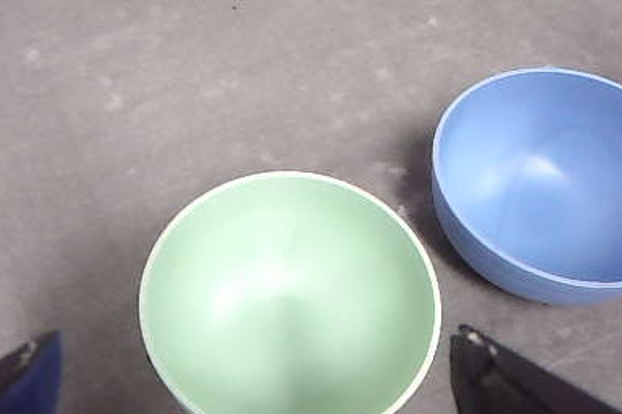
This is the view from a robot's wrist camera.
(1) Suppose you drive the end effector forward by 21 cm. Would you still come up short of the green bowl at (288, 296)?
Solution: yes
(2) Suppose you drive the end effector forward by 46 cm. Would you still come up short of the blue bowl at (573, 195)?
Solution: no
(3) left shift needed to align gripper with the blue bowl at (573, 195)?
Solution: no
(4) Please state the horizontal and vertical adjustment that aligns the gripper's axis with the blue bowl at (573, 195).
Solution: To line the gripper up with the blue bowl at (573, 195) in its own frame, it should move 20.1 cm to the right and 8.5 cm down.
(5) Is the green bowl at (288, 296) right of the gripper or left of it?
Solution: My answer: right.
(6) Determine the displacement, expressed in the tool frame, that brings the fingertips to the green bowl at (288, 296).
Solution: The gripper should go 1.9 cm to the right, 13.1 cm down and 27.2 cm forward.
